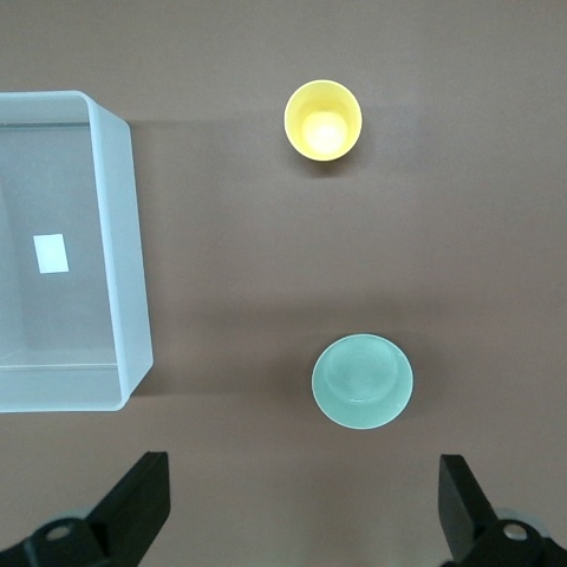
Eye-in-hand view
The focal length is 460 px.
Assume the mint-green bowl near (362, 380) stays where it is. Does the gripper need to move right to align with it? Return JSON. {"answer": true}
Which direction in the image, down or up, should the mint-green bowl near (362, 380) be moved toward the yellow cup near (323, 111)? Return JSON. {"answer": "up"}
